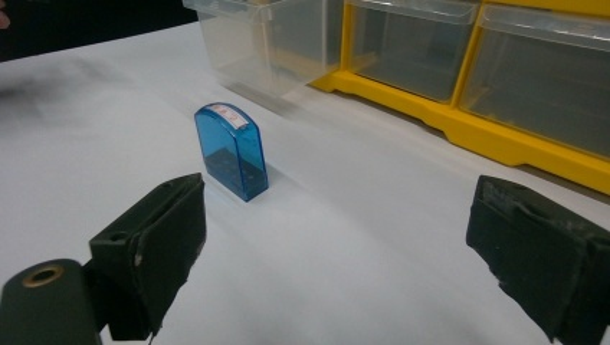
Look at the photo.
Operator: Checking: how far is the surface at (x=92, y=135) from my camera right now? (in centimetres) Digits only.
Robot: 28.7
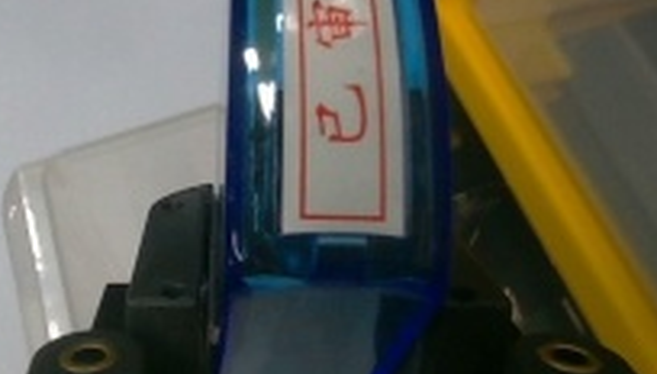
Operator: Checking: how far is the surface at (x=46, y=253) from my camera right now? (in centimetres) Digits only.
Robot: 14.0
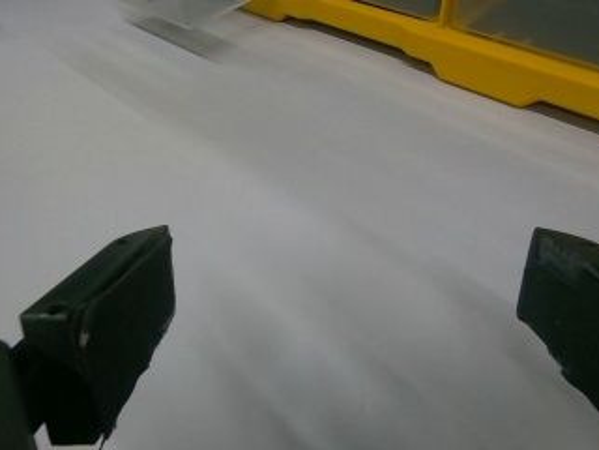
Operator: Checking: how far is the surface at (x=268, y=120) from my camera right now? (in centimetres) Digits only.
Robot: 22.8
